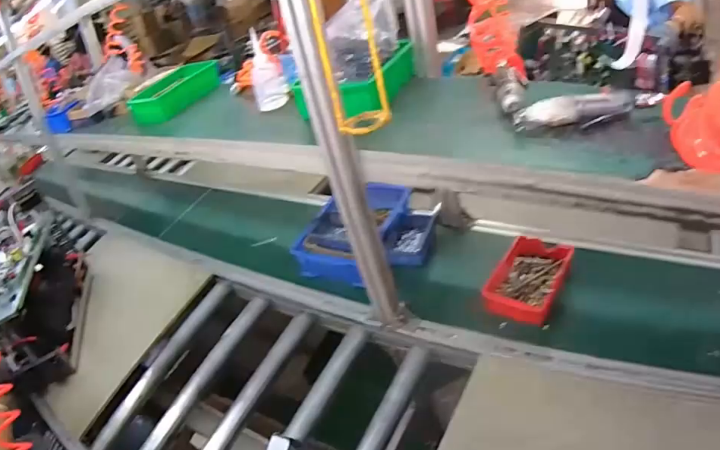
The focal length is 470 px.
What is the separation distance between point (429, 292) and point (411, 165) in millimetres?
442

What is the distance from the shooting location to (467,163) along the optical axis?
66.3 centimetres

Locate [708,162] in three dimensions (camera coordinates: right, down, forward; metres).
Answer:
(0.346, -0.064, 0.369)

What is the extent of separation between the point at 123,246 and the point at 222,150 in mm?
717

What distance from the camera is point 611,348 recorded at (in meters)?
1.307

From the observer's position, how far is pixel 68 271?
1270 mm

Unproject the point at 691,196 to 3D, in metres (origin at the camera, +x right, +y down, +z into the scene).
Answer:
(0.420, -0.037, 0.485)

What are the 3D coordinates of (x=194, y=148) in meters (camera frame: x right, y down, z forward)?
(-0.408, -0.181, 1.077)

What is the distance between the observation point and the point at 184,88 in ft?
3.951

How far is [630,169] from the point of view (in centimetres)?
53.8

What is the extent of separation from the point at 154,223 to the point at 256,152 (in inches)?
33.17

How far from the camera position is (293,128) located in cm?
101.4

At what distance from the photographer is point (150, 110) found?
119.2 cm

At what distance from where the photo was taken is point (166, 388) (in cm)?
110.6

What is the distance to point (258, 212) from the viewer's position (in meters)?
1.701
